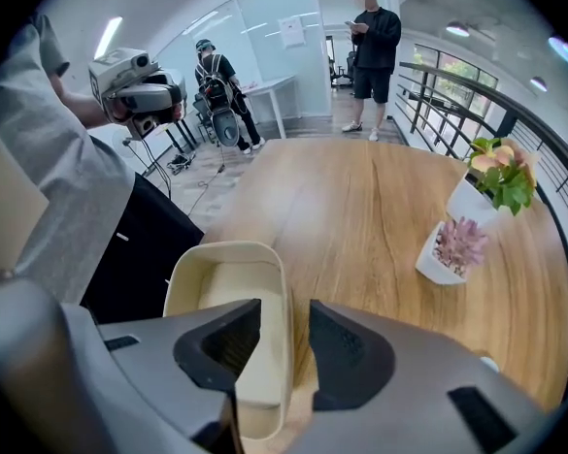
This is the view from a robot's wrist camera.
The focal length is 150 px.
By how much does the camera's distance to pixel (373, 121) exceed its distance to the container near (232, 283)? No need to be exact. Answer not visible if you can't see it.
around 1697 millimeters
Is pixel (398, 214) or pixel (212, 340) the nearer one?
pixel (212, 340)
